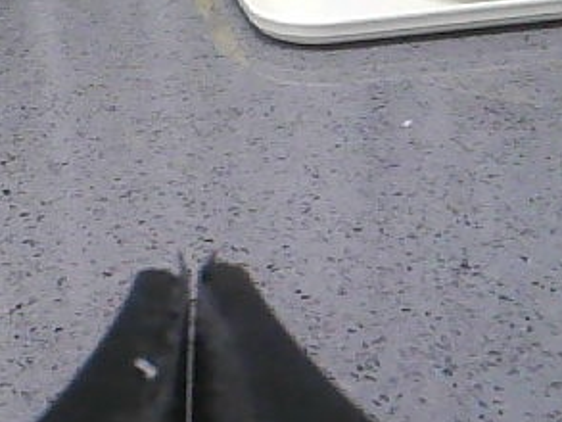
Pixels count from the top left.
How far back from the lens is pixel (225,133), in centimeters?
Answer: 34.3 centimeters.
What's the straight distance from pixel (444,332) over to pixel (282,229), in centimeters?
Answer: 6.1 centimeters.
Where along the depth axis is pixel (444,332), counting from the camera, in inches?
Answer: 9.6 inches.
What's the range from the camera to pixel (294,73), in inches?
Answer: 15.5 inches.
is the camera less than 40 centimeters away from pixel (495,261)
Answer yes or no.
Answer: Yes.
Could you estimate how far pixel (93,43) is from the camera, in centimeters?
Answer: 43.3 centimeters.
